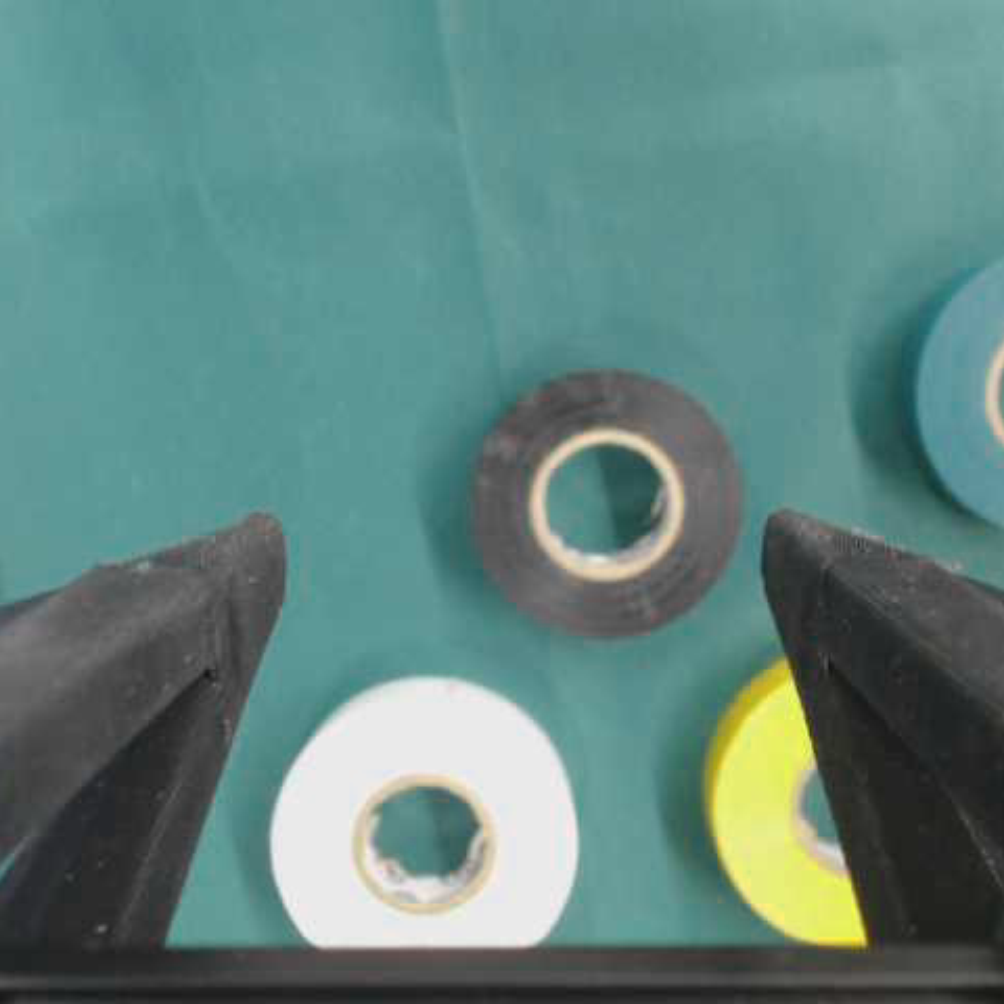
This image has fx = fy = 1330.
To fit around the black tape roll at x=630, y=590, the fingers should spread 6.6 centimetres.
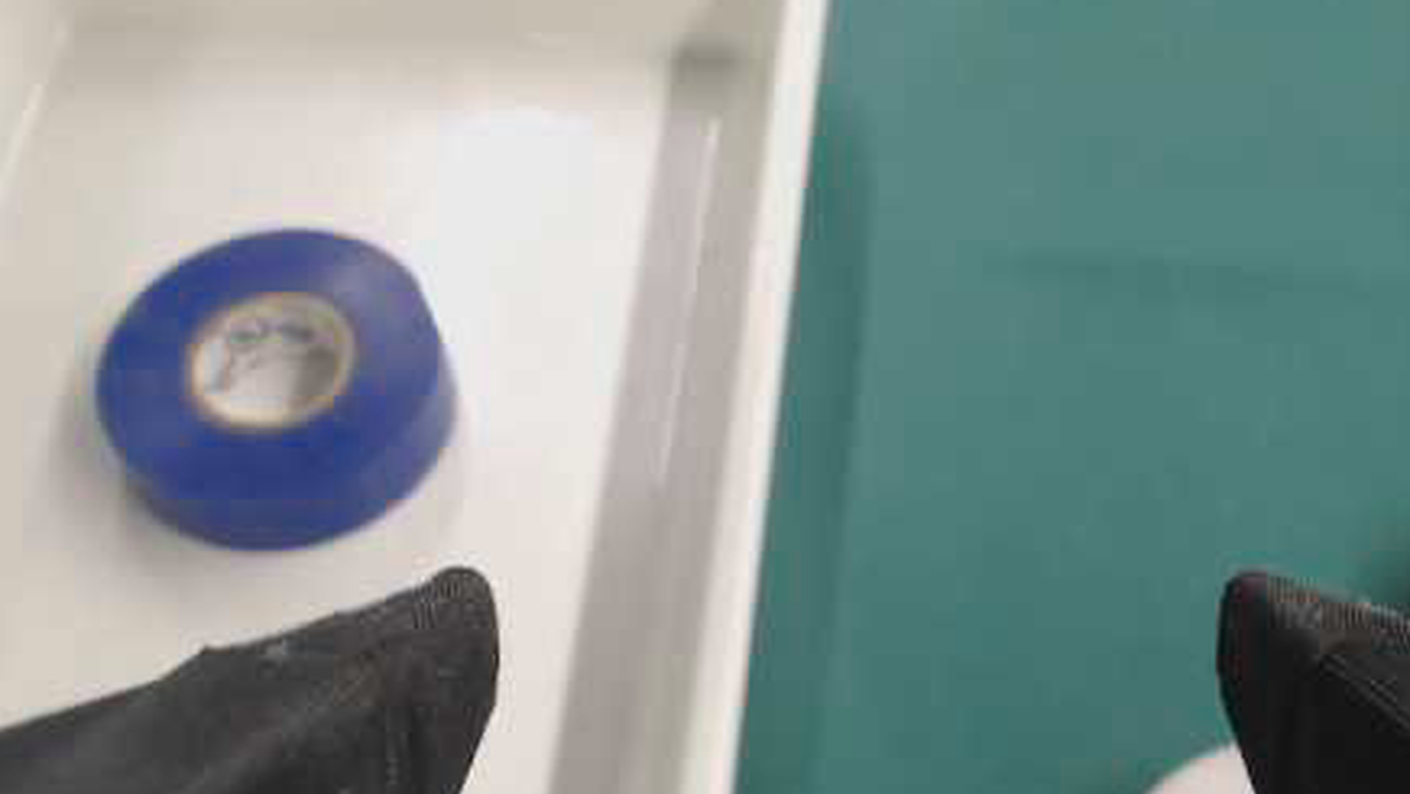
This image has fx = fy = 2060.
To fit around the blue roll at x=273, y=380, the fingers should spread 7.3 centimetres.
